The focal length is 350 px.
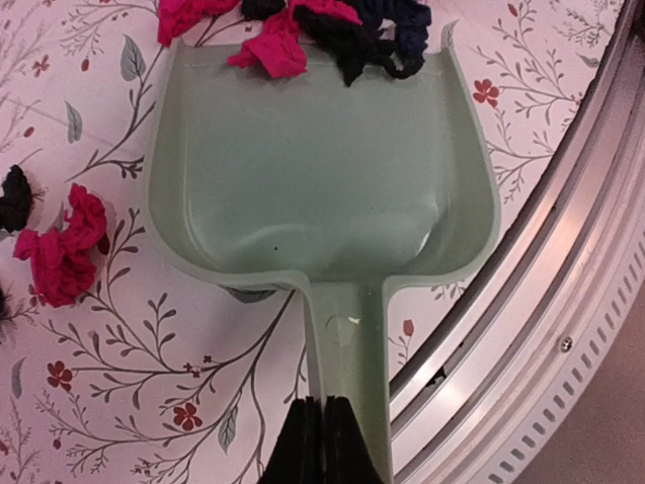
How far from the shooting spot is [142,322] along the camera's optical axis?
148 millimetres

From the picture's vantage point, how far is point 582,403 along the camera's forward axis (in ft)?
0.588

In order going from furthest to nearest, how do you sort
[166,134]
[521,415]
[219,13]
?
[521,415]
[219,13]
[166,134]

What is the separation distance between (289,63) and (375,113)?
46mm

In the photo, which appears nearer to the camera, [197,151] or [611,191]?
[197,151]

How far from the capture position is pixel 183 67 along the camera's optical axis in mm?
145

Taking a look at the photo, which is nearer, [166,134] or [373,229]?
[166,134]

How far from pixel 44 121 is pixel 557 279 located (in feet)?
1.017

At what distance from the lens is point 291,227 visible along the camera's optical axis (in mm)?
146

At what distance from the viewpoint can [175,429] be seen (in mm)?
150

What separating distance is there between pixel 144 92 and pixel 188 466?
197 mm

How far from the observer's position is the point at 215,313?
0.152m

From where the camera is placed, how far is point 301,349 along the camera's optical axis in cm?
15.7

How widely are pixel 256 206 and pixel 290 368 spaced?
0.253 ft

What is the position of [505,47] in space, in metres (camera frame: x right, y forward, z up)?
(0.114, 0.170, 0.120)

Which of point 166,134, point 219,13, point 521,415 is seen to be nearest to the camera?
point 166,134

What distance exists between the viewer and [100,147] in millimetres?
144

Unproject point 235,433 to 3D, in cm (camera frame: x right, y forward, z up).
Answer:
(-4.4, 15.3, -9.8)

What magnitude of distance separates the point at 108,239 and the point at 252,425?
0.381 feet

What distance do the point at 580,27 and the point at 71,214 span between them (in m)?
0.364

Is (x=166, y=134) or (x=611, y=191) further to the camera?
(x=611, y=191)

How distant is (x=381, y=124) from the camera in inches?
6.05

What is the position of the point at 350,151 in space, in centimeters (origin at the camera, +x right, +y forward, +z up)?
(1.3, 15.1, 4.1)
